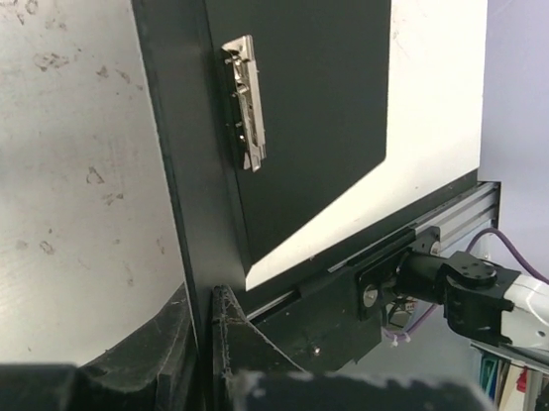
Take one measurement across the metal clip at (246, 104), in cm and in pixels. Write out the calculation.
Real span ≈ 10.7 cm
Opposite edges: (236, 38), (257, 169)
Span in pixels = √((257 − 236)² + (169 − 38)²) = 133 px
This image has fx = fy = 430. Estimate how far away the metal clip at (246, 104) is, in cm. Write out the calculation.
Distance from the camera = focal length × real span / span in pixels = 430 × 10.7 / 133 = 34.6 cm
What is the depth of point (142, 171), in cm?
32.8
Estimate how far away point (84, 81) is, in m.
0.290
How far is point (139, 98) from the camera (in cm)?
31.5
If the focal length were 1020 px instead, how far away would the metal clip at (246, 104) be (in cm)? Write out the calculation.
Distance from the camera = focal length × real span / span in pixels = 1020 × 10.7 / 133 = 82.1 cm
